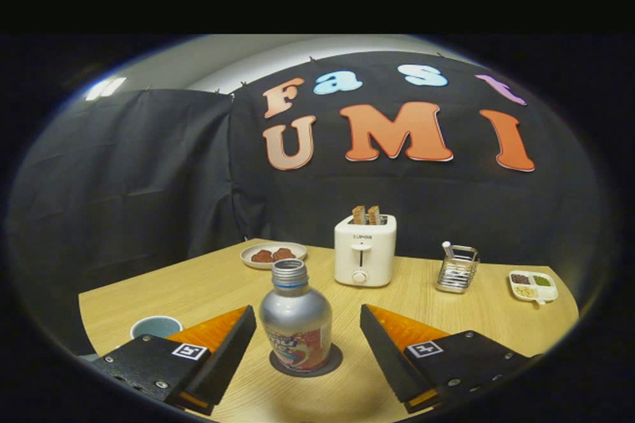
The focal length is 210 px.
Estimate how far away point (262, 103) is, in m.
0.692
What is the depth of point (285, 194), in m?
0.783
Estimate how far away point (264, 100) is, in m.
0.683
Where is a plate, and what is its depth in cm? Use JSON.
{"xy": [271, 246], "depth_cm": 67.6}
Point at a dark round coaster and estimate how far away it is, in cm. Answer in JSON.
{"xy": [336, 355], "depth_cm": 22.7}
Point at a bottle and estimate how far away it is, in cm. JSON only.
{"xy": [294, 311], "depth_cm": 16.5}
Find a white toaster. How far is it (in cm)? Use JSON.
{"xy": [364, 241], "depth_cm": 37.6}
